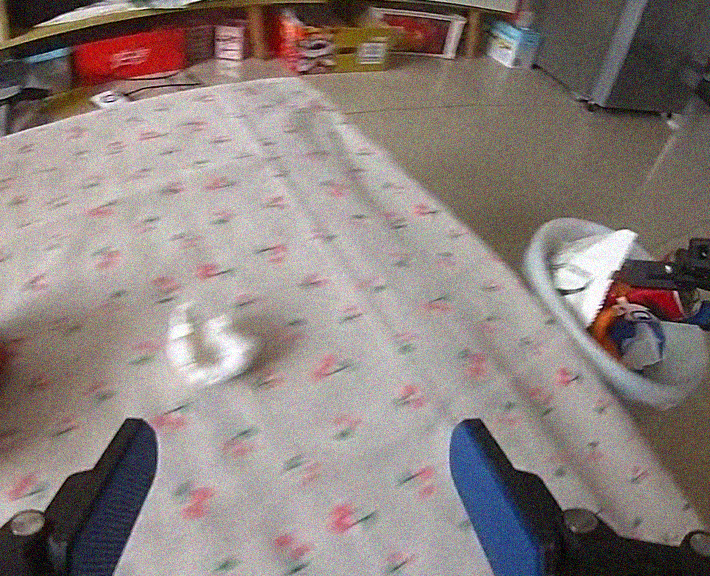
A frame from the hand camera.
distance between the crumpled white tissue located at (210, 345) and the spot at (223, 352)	0.7 centimeters
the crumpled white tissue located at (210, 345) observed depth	20.9 centimeters
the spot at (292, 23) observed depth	107.8 centimeters
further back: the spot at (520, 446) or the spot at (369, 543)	The spot at (520, 446)
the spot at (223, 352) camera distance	21.0 centimeters
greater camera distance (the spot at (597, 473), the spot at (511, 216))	The spot at (511, 216)
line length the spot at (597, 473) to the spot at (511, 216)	74.7 centimeters
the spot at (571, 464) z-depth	22.0 centimeters
